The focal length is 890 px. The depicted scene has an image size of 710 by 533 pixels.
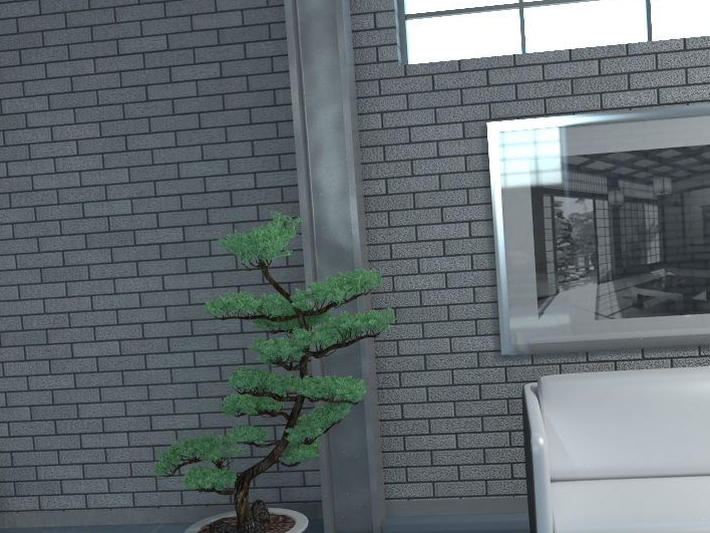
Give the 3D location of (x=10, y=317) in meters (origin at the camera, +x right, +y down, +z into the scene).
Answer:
(-1.62, 0.24, 4.25)

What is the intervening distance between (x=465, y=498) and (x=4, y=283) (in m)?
2.37

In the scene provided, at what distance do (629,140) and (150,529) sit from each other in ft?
9.01

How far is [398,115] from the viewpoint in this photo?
3919 millimetres

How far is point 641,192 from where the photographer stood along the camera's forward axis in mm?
3748

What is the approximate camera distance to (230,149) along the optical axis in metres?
4.04

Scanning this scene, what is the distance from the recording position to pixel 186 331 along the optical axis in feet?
13.5

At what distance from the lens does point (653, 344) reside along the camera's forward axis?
12.3 feet

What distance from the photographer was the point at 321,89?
3752mm

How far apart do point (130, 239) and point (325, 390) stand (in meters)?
1.69

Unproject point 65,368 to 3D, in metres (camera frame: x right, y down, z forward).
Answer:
(-1.36, 0.48, 4.21)

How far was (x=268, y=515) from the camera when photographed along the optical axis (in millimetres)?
3211

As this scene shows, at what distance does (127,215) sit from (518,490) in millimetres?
2167

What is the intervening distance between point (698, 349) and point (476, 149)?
1.28m

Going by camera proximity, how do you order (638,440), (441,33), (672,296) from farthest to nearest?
(441,33) > (672,296) > (638,440)

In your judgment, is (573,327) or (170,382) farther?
(170,382)

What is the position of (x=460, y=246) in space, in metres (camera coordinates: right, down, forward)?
(0.47, -0.09, 3.90)

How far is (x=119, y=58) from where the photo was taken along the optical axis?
13.5ft

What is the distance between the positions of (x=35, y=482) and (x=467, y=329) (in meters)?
2.18

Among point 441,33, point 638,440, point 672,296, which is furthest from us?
point 441,33

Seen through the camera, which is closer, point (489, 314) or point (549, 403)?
point (549, 403)

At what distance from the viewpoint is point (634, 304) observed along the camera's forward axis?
377cm

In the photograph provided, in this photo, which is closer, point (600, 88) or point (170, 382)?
point (600, 88)
